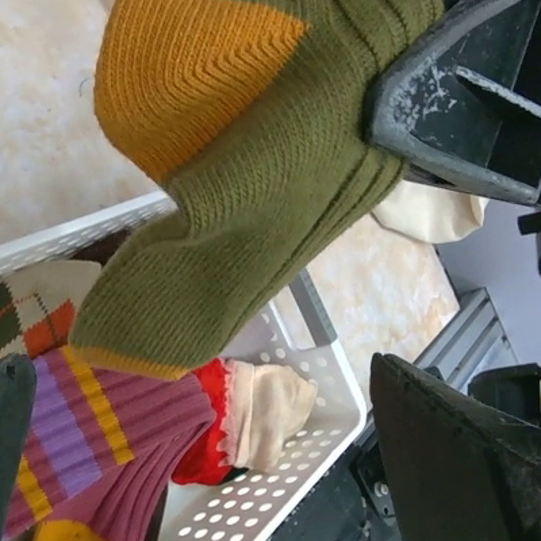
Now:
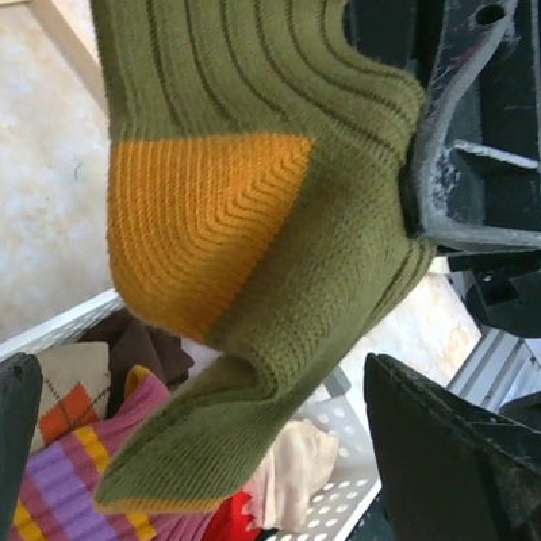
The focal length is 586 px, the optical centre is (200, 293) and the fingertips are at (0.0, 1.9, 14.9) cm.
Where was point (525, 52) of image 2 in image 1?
out of view
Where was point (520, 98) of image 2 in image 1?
out of view
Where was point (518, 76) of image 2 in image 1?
out of view
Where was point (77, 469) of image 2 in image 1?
[60, 386]
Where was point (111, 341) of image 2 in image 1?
[103, 261]
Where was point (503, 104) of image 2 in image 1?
out of view
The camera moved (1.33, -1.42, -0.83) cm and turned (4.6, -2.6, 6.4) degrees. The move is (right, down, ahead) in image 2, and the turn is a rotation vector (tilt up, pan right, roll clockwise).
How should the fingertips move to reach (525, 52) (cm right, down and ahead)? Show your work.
Match in image 1: out of view, so can't triangulate
Depth by eye ~ 17.1 cm
Right of the camera = (x - centre x) * depth / focal length = (525 - 200) * 17.1 / 586 = 9.5 cm
Down from the camera = (y - centre y) * depth / focal length = (52 - 293) * 17.1 / 586 = -7.0 cm
Offset = (right, down, depth) - fingertips = (9.5, -7.0, 17.1) - (0.0, 1.9, 14.9) = (9.5, -8.9, 2.2) cm
Between the fingers? no
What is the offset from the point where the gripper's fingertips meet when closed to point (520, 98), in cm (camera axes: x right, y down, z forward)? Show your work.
Match in image 1: out of view, so can't triangulate
Depth by eye ~ 17.1 cm
Right of the camera = (x - centre x) * depth / focal length = (520 - 200) * 17.1 / 586 = 9.3 cm
Down from the camera = (y - centre y) * depth / focal length = (98 - 293) * 17.1 / 586 = -5.7 cm
Offset = (right, down, depth) - fingertips = (9.3, -5.7, 17.1) - (0.0, 1.9, 14.9) = (9.3, -7.6, 2.2) cm
Between the fingers? no
